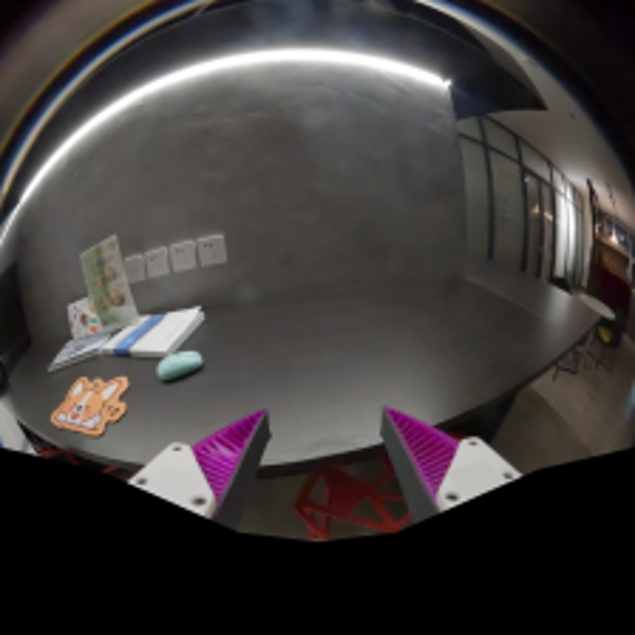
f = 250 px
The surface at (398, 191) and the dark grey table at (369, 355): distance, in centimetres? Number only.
61
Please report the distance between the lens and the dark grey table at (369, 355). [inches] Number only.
19
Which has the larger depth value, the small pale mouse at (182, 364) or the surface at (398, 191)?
surface at (398, 191)
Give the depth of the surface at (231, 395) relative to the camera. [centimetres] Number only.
39
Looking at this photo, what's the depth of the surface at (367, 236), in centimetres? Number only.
80
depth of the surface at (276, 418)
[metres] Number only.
0.34
